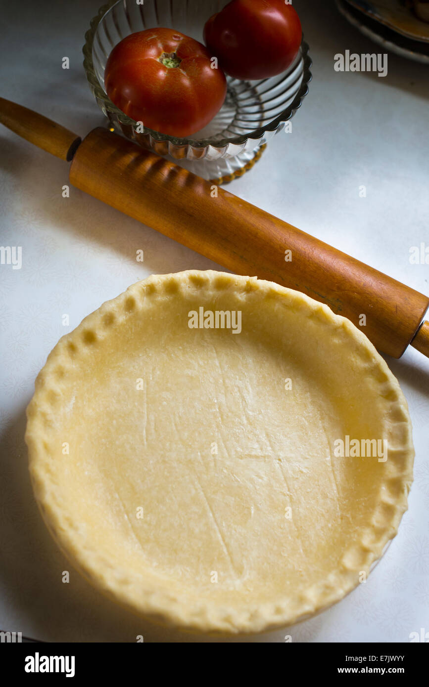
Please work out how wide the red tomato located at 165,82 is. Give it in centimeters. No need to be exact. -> 9 cm
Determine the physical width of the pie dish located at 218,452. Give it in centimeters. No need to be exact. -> 25 cm
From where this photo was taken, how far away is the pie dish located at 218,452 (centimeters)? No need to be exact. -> 56 cm
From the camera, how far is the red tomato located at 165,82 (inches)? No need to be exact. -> 23 in
